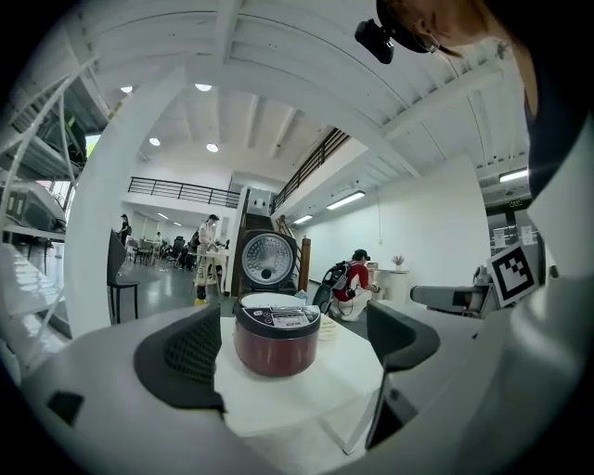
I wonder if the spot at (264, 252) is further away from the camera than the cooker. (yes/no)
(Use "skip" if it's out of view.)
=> Yes
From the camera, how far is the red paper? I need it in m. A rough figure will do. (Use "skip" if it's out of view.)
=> skip
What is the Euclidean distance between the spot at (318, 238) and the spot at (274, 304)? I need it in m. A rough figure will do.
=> My estimate is 4.2 metres.
